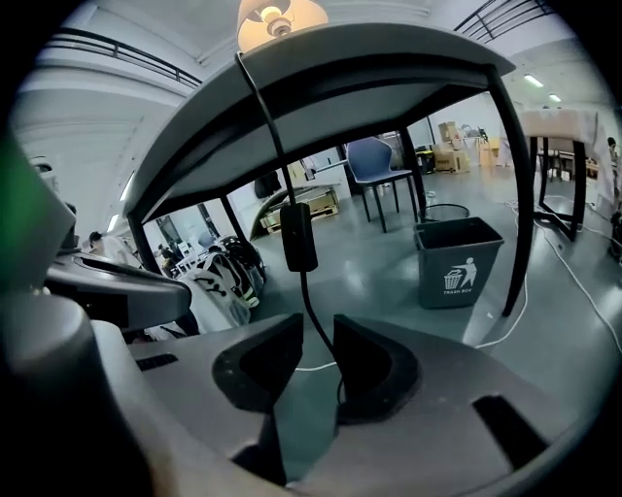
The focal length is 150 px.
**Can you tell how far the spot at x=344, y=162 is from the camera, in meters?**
approximately 2.750 meters

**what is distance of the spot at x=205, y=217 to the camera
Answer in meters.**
approximately 3.888 meters

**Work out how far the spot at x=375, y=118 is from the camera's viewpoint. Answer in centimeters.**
approximately 44.8 centimeters

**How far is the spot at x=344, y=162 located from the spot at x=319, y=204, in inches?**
approximately 51.9 inches

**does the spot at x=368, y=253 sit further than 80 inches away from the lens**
no

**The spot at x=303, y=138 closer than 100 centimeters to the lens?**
yes

